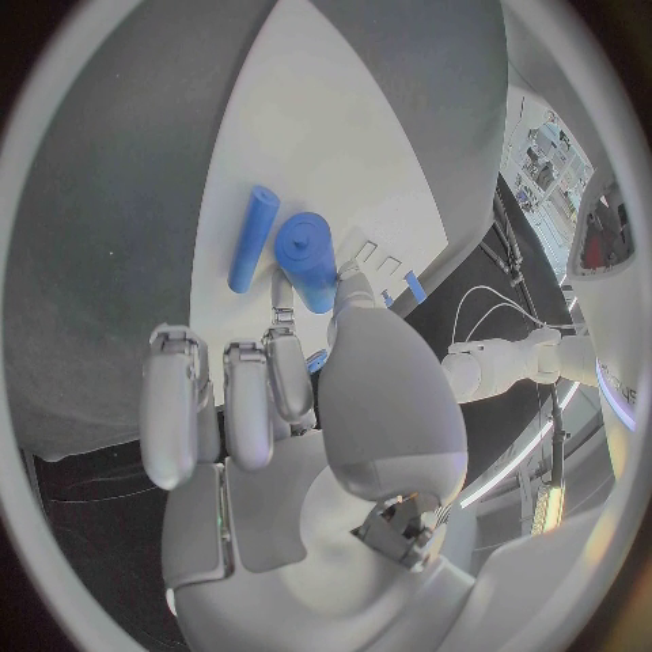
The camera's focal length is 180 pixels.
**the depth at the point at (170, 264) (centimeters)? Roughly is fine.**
8 cm

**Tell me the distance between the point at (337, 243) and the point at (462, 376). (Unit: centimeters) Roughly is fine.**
36 cm

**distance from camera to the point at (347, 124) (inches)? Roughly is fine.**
3 in

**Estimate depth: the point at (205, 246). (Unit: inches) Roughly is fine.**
3 in

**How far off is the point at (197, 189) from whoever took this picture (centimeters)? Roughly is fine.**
6 cm

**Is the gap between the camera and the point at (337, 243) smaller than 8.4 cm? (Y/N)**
N

